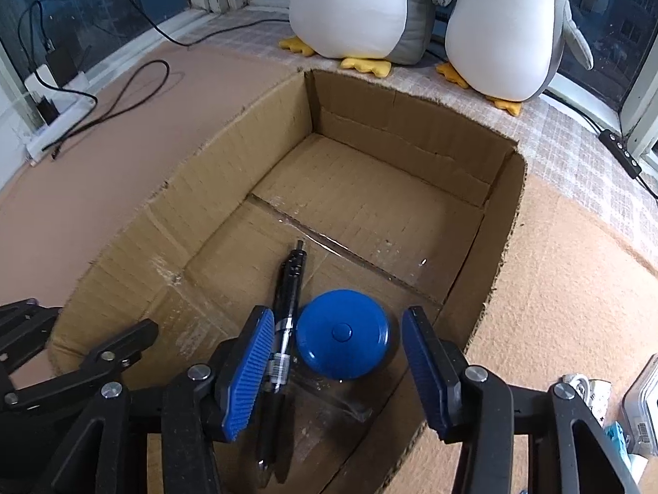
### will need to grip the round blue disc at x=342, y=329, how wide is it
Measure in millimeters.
approximately 48 mm

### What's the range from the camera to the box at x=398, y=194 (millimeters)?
approximately 213 mm

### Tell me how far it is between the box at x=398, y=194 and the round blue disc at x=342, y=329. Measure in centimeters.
approximately 10.4 cm

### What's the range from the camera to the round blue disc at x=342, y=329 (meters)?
approximately 0.157 m

